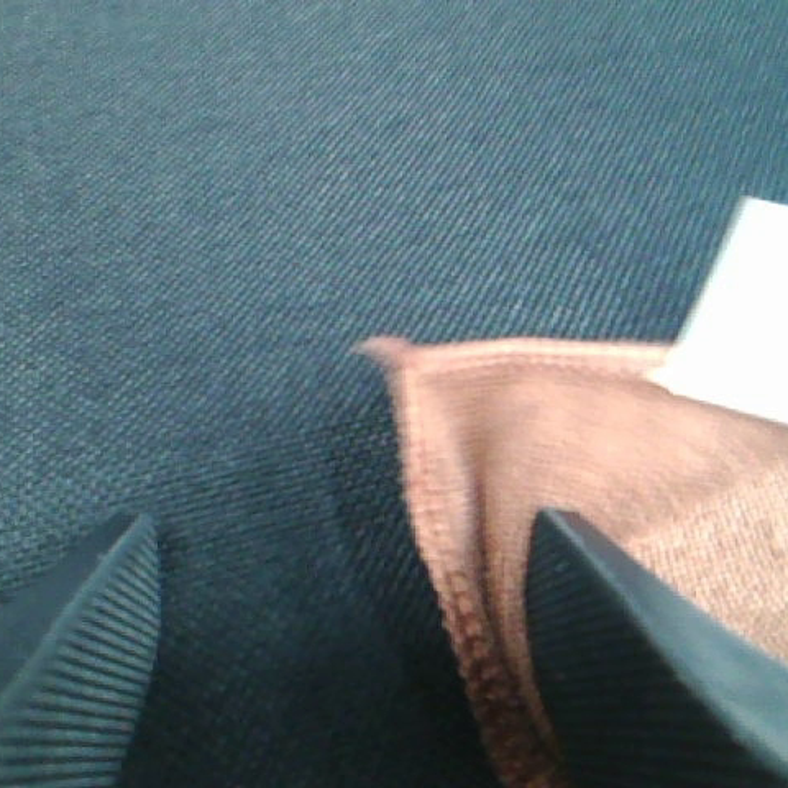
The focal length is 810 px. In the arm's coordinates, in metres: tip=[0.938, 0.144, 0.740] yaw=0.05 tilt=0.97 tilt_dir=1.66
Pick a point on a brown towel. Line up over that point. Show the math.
Brown towel: at (741, 508)
Spot straight below the gripper: (344, 603)
Error right in the image ≈ 0.066 m
Error up in the image ≈ 0.014 m
Image right, in the arm's axes = (cos(yaw), sin(yaw)) = (cos(0.05), sin(0.05)) = (0.999, 0.050)
Image up, in the arm's axes = (-sin(yaw), cos(yaw)) = (-0.050, 0.999)
Move = error right × image right + error up × image up = 0.066 × (0.999, 0.050) + 0.014 × (-0.050, 0.999) = (0.065, 0.017) m
Goal = tip + move = (0.938, 0.144) + (0.065, 0.017) = (1.003, 0.161) m
Length of the move = √(0.065² + 0.017²) = 0.067 m
Lined up before the move (within 0.02 m)? 0.067 ≥ 0.02, so no
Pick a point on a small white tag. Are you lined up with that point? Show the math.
Small white tag: at (774, 340)
Spot straight below the gripper: (344, 603)
Error right in the image ≈ 0.080 m
Error up in the image ≈ 0.047 m
Image right, in the arm's axes = (cos(yaw), sin(yaw)) = (cos(0.05), sin(0.05)) = (0.999, 0.050)
Image up, in the arm's axes = (-sin(yaw), cos(yaw)) = (-0.050, 0.999)
Move = error right × image right + error up × image up = 0.080 × (0.999, 0.050) + 0.047 × (-0.050, 0.999) = (0.078, 0.051) m
Goal = tip + move = (0.938, 0.144) + (0.078, 0.051) = (1.016, 0.195) m
Length of the move = √(0.078² + 0.051²) = 0.093 m
Lined up (within 0.02 m)? 0.093 ≥ 0.02, so no
